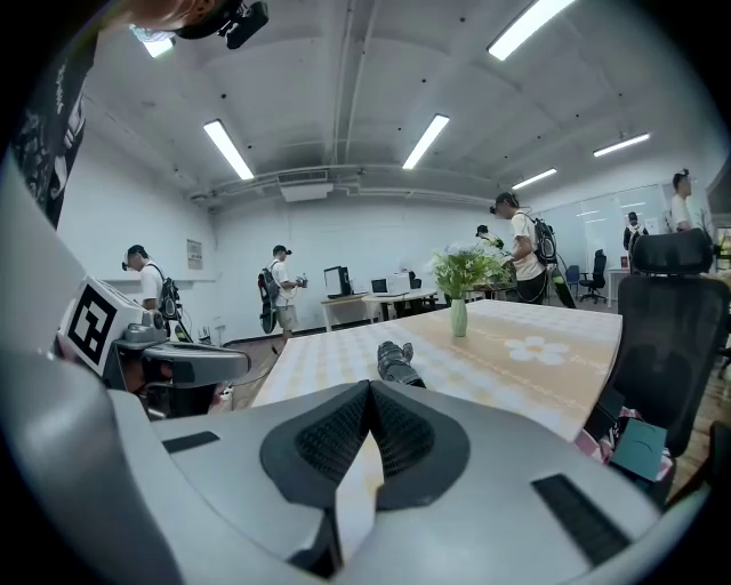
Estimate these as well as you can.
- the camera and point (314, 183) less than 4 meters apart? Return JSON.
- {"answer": true}
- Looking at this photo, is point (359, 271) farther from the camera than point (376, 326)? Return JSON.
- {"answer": true}
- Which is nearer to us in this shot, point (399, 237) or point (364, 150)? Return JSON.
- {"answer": "point (364, 150)"}
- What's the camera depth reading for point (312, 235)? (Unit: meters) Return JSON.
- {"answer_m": 3.8}
